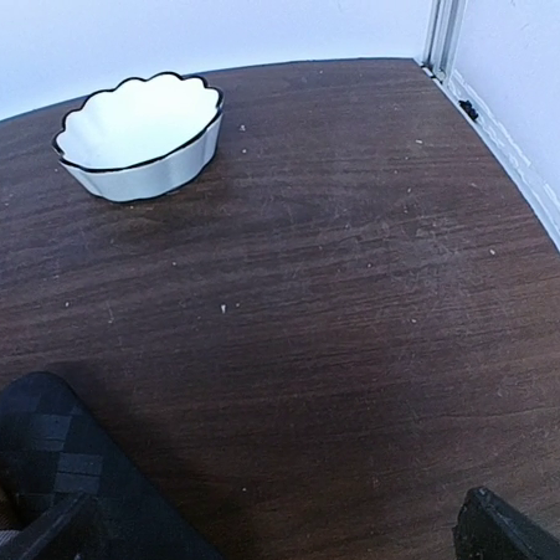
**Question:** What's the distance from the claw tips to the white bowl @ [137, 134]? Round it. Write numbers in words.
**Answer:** Thirteen inches

